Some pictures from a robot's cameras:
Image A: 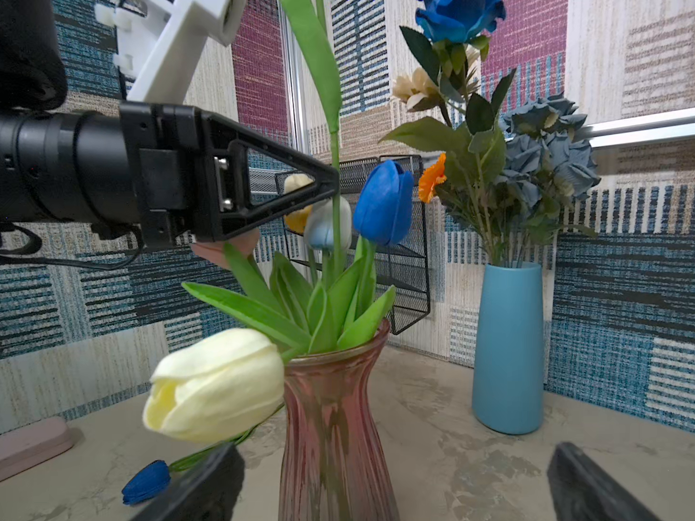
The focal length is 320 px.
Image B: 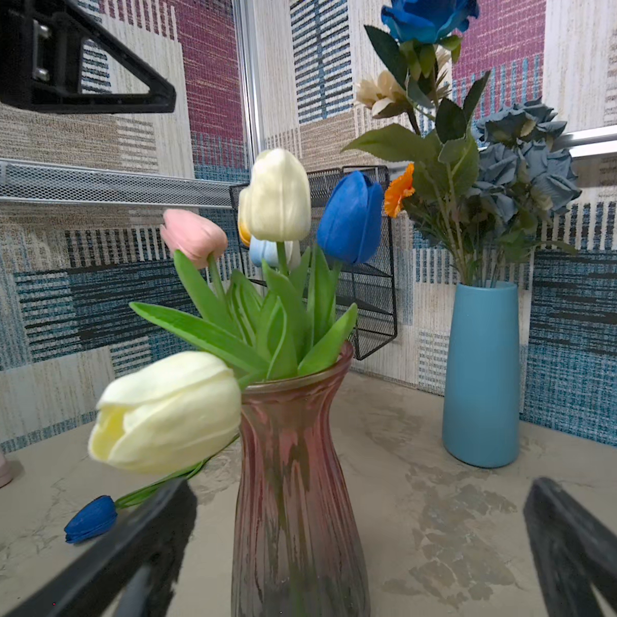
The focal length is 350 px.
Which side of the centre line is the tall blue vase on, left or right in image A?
right
